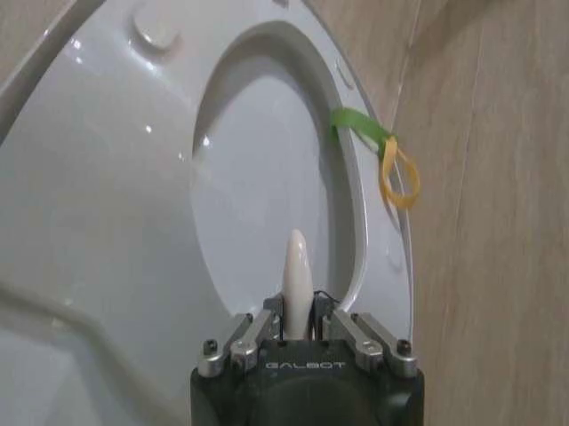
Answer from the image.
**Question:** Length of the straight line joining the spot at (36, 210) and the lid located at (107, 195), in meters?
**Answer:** 0.04 m

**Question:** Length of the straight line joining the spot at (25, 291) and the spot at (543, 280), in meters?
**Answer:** 0.71 m

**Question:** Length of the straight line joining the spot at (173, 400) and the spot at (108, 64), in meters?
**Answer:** 0.19 m

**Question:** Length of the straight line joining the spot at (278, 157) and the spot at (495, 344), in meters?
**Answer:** 0.49 m

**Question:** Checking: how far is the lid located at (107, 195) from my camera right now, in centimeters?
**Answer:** 19 cm

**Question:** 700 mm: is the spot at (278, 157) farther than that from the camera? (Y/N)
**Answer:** N

